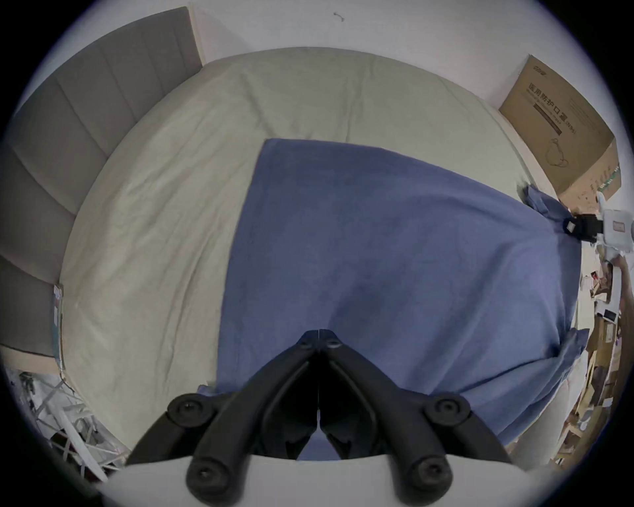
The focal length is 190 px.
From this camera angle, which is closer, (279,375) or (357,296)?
(279,375)

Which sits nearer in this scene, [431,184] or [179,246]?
[179,246]

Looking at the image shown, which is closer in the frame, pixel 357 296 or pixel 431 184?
pixel 357 296

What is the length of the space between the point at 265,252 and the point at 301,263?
0.030m

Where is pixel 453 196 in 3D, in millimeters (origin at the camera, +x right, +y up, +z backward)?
(162, 69, -178)

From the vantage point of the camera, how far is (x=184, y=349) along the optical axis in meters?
0.117

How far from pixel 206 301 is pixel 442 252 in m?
0.215

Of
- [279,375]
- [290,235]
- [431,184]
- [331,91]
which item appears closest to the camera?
[279,375]

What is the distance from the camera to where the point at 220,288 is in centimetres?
13.7

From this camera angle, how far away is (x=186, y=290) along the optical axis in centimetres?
13.4

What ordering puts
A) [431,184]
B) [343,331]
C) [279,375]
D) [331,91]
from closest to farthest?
1. [279,375]
2. [343,331]
3. [431,184]
4. [331,91]

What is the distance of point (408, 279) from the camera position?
0.481ft

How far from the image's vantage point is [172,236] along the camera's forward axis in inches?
5.90

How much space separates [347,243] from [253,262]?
0.078 meters

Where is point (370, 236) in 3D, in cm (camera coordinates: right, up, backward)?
(4.6, 1.6, -15.6)

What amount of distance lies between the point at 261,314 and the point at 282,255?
4.8 cm

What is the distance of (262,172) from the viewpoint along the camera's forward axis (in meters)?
0.175

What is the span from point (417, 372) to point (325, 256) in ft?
0.415

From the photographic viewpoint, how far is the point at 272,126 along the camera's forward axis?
20.4cm

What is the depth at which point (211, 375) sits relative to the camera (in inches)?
4.44

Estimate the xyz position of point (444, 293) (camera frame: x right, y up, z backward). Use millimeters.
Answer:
(115, -35, -143)

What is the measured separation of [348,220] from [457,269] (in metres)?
0.118

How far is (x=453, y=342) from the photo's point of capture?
127 millimetres
